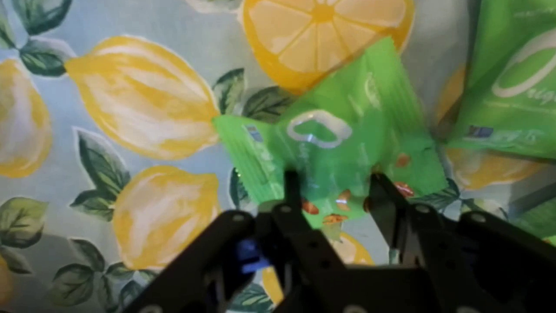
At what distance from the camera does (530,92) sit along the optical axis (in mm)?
134

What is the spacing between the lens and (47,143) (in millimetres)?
205

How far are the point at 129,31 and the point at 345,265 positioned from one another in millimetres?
163

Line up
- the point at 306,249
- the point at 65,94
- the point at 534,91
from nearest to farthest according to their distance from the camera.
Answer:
the point at 306,249, the point at 534,91, the point at 65,94

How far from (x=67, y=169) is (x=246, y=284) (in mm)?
159

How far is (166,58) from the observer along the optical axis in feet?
0.573

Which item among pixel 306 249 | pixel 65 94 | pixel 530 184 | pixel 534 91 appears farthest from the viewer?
pixel 65 94

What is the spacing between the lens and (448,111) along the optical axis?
0.160m

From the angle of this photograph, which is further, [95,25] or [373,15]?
[95,25]

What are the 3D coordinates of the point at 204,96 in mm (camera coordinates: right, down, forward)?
(-42, -34, 178)

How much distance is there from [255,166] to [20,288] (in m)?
0.229

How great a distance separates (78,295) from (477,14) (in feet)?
1.024

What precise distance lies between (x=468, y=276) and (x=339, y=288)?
35 mm

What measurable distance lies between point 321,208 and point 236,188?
0.055 meters

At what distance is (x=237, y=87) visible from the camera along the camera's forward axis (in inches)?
6.85

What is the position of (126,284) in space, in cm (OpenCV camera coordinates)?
(-11.1, 9.3, 23.2)

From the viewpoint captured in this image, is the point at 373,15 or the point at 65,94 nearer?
the point at 373,15

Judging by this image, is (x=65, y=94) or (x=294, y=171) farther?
(x=65, y=94)

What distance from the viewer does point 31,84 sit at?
0.193 metres

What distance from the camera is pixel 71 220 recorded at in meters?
0.222

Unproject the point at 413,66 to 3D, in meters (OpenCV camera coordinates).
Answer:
(0.066, -0.044, 0.156)

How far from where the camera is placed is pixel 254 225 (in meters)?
0.121

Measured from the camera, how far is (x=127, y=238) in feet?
0.717
